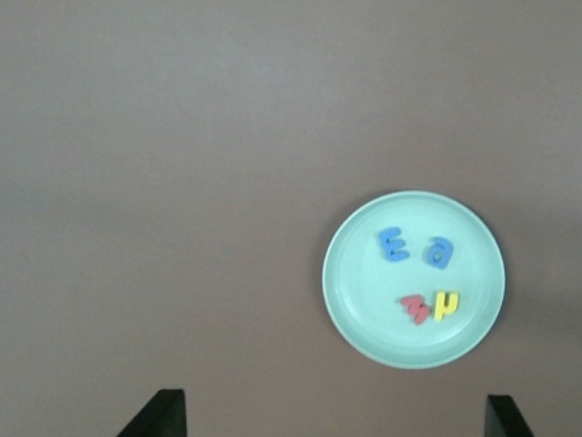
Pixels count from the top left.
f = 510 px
Q: Relative to the claw's center line in the wrist camera, how far up or down is the blue plate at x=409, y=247?
A: up by 0.003 m
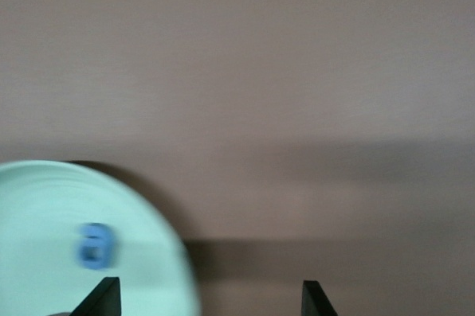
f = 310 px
Q: Relative to the claw's center line in the wrist camera, how far up or down is the green plate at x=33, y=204?
A: up by 0.037 m
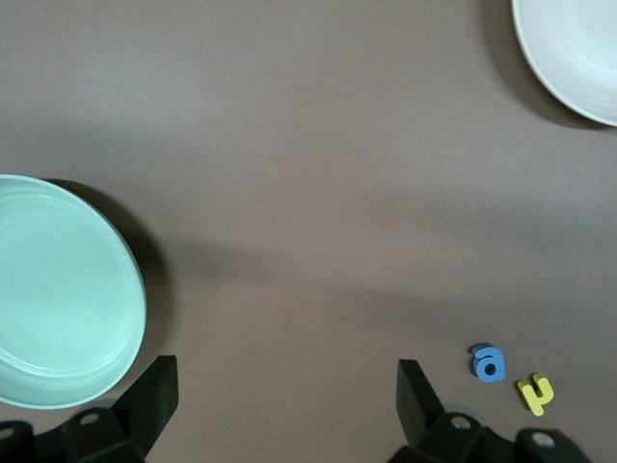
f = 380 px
Q: Relative to the claw's center line in the wrist camera, how far up or down is the blue plate at x=71, y=285?
A: up by 0.006 m
